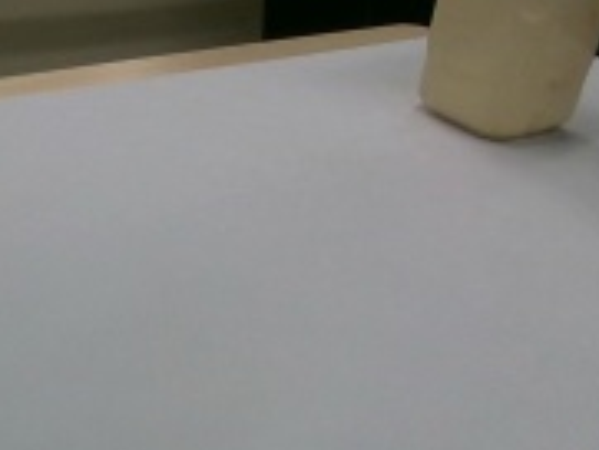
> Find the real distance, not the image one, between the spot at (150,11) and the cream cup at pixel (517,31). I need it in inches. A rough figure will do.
approximately 56 in
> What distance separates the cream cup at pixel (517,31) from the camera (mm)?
approximately 436 mm
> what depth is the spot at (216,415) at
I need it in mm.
approximately 223 mm
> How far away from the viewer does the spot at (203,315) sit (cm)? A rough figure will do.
approximately 27 cm
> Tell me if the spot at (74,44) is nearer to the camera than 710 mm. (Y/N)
N
